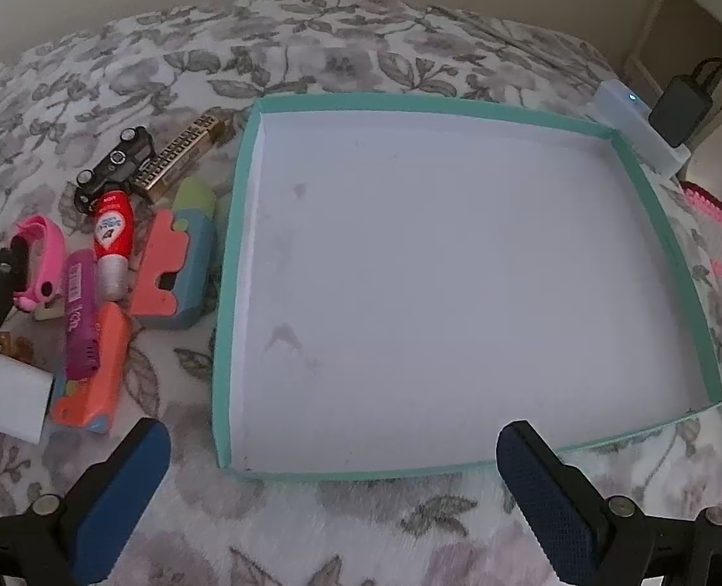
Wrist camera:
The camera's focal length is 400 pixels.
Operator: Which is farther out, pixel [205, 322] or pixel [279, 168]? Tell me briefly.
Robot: Pixel [279, 168] is further away.
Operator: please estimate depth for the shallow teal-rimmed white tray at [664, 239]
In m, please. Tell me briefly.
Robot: Its depth is about 0.22 m.
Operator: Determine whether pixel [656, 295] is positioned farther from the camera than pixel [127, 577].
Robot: Yes.
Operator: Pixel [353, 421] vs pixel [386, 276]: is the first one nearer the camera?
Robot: Yes.
